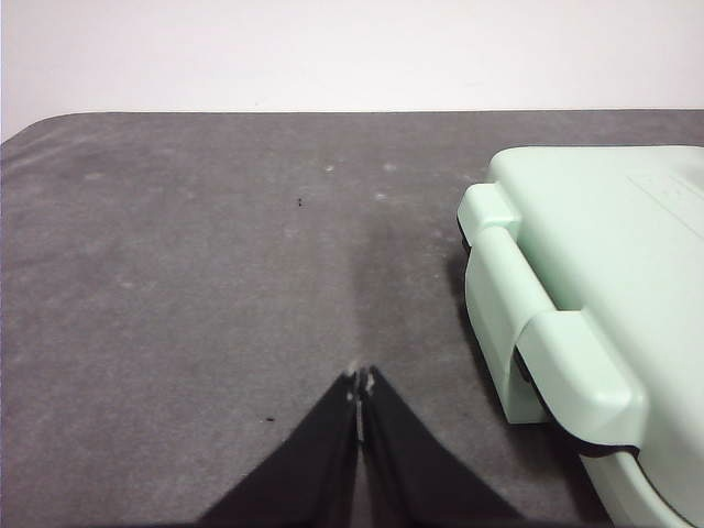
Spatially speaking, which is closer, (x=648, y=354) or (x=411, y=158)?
(x=648, y=354)

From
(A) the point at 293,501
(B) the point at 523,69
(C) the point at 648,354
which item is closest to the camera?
(A) the point at 293,501

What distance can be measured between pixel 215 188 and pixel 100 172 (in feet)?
0.414

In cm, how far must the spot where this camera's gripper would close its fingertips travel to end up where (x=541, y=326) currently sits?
10.9

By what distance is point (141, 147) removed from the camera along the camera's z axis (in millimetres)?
564

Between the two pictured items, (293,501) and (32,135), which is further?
(32,135)

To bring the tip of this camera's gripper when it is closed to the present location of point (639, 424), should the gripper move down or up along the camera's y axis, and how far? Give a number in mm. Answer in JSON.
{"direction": "down", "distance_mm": 25}

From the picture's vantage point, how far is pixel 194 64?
0.640 meters

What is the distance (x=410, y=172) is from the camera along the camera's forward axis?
1.700 ft

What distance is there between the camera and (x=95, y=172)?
0.504 meters

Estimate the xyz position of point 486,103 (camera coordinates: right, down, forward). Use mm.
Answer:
(175, -222, 693)

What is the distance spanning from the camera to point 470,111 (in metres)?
0.700

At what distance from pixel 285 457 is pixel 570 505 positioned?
0.600 feet

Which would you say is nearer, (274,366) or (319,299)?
(274,366)

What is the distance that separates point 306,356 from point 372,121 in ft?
1.461

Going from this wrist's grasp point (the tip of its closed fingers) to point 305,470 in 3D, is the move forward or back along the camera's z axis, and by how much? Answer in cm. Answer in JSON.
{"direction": "back", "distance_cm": 4.6}

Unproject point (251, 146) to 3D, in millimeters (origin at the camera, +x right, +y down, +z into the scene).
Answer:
(-125, -135, 572)

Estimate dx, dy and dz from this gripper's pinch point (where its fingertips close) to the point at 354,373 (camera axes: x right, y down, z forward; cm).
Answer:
(-0.4, 3.1, 15.6)

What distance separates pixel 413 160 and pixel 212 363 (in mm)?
343

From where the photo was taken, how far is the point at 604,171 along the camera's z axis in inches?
11.95

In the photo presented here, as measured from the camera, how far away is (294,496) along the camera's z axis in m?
0.071

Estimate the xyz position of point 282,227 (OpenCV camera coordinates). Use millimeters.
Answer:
(-65, -31, 417)

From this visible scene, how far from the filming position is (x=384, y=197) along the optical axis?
0.467 metres

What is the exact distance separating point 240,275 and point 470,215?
0.167 metres

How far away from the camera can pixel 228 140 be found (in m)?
0.593

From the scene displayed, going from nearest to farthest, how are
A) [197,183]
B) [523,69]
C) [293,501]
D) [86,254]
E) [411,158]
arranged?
[293,501]
[86,254]
[197,183]
[411,158]
[523,69]

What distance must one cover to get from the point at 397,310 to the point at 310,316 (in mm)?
57
